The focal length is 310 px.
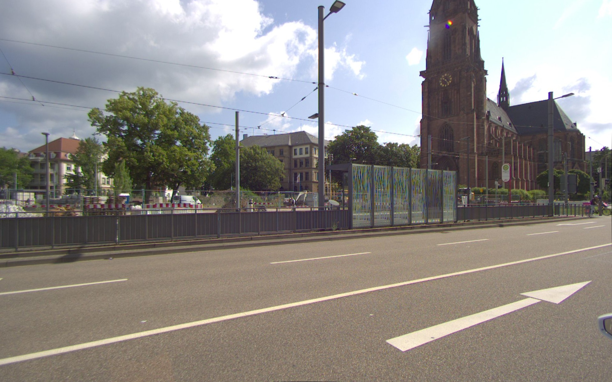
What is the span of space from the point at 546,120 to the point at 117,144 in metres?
56.3

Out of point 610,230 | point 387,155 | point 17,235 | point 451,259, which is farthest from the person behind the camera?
point 387,155

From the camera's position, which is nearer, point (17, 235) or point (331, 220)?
point (17, 235)

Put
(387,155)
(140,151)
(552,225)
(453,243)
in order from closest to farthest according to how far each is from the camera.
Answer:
(453,243) < (552,225) < (140,151) < (387,155)

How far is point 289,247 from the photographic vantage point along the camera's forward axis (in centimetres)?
925

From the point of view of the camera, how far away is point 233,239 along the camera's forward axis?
33.5 ft

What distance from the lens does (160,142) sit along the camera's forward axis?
218ft

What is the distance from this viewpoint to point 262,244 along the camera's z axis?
32.7 feet

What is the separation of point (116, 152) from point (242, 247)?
53.9m

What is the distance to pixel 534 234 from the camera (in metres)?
12.5

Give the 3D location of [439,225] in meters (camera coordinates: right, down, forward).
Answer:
(6.58, 1.53, 15.72)

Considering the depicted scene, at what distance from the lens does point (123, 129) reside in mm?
55808

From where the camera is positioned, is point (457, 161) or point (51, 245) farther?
point (457, 161)

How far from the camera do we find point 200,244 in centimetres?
944

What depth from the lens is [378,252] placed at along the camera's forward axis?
8268mm

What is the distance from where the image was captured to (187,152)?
55.8 metres

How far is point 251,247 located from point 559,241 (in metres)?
9.90

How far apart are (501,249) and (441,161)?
7645cm

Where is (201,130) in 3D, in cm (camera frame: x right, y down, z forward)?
(-2266, -1280, 6667)

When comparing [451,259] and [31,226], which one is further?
[31,226]

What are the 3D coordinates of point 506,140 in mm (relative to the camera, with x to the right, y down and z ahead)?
(48702, -12435, 77378)

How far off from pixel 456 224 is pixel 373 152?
59.0m

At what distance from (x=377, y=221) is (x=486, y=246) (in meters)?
6.65
